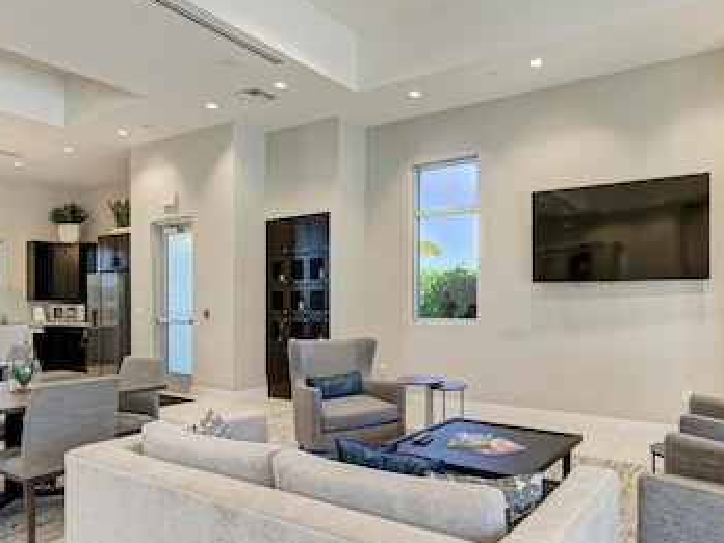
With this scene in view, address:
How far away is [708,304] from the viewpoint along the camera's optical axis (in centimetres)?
432

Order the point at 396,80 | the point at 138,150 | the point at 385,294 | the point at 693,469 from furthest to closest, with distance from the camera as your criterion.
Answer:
the point at 138,150
the point at 385,294
the point at 396,80
the point at 693,469

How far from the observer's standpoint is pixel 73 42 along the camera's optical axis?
5.28 metres

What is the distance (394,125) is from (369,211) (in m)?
1.09

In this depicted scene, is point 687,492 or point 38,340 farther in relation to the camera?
point 38,340

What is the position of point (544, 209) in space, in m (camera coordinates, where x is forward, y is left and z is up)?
(5.30, -1.86, 0.63)

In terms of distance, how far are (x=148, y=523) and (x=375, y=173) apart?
542 centimetres

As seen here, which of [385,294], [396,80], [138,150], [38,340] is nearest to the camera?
[396,80]

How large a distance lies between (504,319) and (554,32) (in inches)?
109

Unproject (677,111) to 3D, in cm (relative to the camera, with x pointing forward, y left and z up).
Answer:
(459, -286, 145)

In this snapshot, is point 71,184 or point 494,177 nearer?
point 494,177

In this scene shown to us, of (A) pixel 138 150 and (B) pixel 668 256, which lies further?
(A) pixel 138 150

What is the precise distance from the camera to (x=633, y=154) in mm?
4838

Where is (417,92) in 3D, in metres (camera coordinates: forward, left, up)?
(5.77, -0.62, 1.86)

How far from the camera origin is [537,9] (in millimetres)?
4525

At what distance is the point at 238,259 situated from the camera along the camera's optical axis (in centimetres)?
717

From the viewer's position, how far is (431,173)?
6.50 metres

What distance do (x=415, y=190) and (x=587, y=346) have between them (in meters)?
2.75

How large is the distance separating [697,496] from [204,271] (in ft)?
21.7

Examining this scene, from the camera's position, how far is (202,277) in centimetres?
753

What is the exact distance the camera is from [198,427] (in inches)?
96.8

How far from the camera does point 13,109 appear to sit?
713 cm

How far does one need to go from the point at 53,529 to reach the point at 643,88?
5.61 meters
